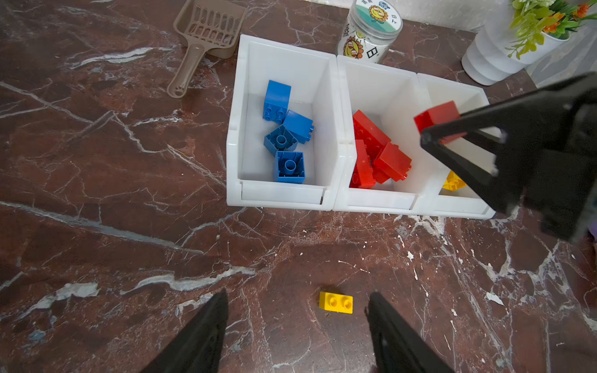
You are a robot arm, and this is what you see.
- need to line up on the red lego near (437, 119), how much each way
Give it in centimeters. Answer in JSON. Count left and up as positive.
- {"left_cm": -12.2, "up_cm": 5.4}
- Test item: indicate whether the flat yellow lego near (336, 302) is located left or right of the gripper. Answer in JSON.
- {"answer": "right"}
- Find the distance between the flat yellow lego near (336, 302) and the camera. Give it in centimeters. Answer in JSON.
- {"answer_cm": 22.2}
- The red lego near (437, 119) — how far ahead of the fingertips along the approach axis, in centimeters? Answer in JSON.
- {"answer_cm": 12.1}
